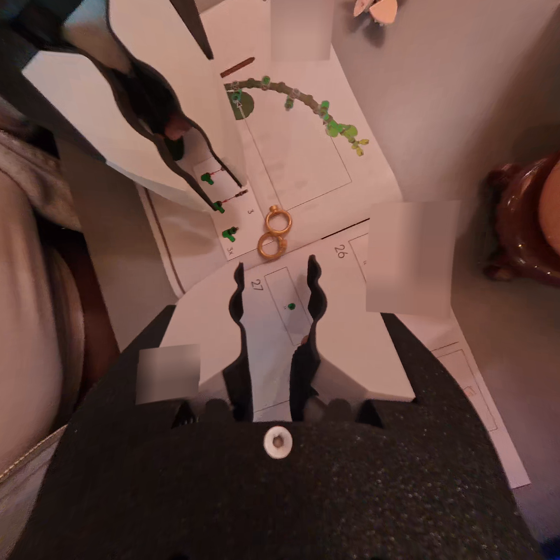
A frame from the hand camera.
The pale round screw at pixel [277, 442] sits two inches from the camera.
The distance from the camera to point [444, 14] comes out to six inches.
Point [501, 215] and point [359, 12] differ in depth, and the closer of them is point [501, 215].
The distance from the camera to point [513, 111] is six inches.
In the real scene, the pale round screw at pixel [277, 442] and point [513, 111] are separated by nine inches, point to point.
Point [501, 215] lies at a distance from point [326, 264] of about four inches.
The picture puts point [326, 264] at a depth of seven inches.
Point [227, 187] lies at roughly seven inches from the camera.
